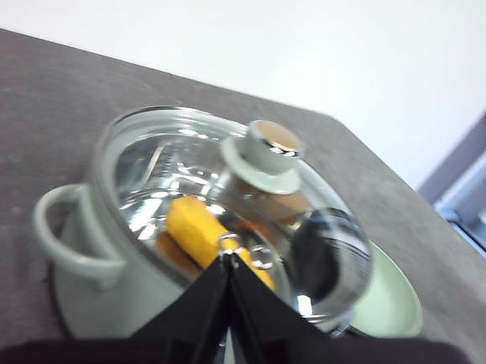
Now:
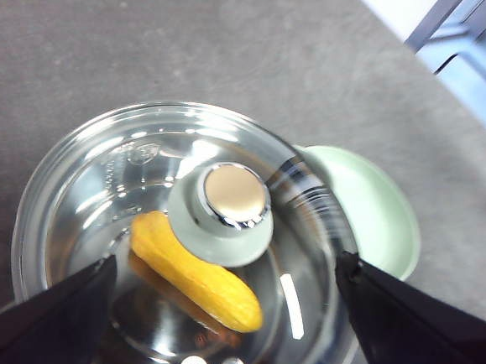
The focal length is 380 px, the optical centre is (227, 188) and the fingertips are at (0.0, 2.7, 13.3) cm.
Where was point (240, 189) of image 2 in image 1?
[283, 136]
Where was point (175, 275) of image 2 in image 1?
[201, 244]
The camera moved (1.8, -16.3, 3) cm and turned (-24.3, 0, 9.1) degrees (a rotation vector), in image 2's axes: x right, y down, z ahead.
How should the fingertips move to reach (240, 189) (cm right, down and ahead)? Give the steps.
In image 1: (283, 136)
Lens distortion: small
Without the rotation = (283, 136) rotated by (24.3, 0, -9.1) degrees = (268, -60)
Disparity in y = -60 − 189 = -249 px
Pixels from centre = -60 − 188 = -248 px
Depth = (focal length × move down − pixels from centre × move ahead) ÷ disparity = (380 × (-16.3) − (-248) × 3) ÷ (-249) = (-6194 − (-744)) ÷ (-249) = -5450 ÷ (-249) = 21.9 cm
Right of the camera = (x − centre x) × depth ÷ focal length = (240 − 227) × 21.9 ÷ 380 = 0.7 cm
Down from the camera = (y − centre y) × depth ÷ focal length = (189 − 188) × 21.9 ÷ 380 = 0.1 cm
Offset = (right, down, depth) − fingertips = (0.7, 0.1, 21.9) − (0.0, 2.7, 13.3) = (0.7, -2.6, 8.6) cm
Between the fingers? no
